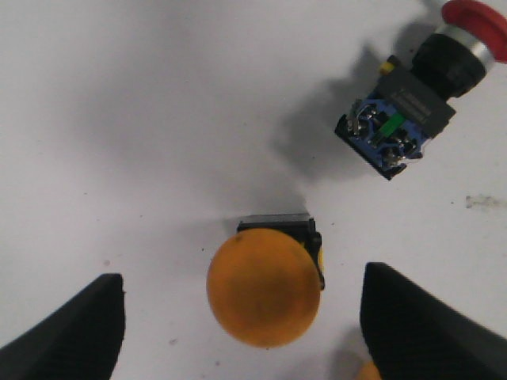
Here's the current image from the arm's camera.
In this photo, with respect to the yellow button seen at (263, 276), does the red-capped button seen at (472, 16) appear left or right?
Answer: Right
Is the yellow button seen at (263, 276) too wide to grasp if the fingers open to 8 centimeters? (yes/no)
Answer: No
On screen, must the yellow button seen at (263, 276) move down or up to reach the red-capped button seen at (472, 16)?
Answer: Up
